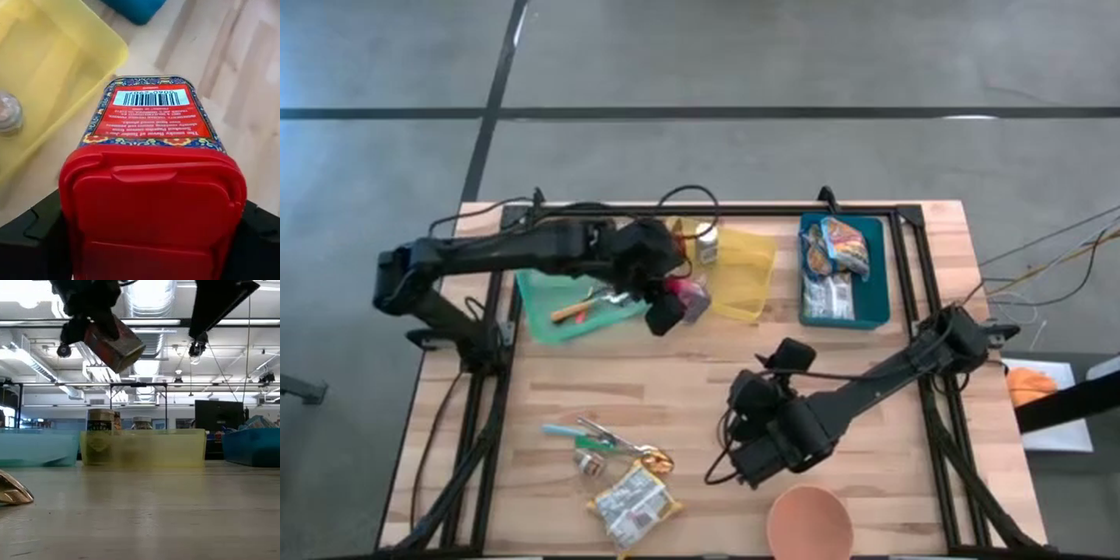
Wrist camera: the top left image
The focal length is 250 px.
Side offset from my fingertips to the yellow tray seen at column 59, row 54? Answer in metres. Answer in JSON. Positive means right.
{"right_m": -0.081}

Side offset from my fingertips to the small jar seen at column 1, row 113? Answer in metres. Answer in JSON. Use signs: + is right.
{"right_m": -0.118}

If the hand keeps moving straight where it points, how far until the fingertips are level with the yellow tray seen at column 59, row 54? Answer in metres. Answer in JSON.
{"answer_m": 0.260}

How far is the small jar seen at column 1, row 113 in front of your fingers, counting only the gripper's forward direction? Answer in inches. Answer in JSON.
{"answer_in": 5.7}

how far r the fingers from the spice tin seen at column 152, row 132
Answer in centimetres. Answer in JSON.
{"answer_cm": 4.5}

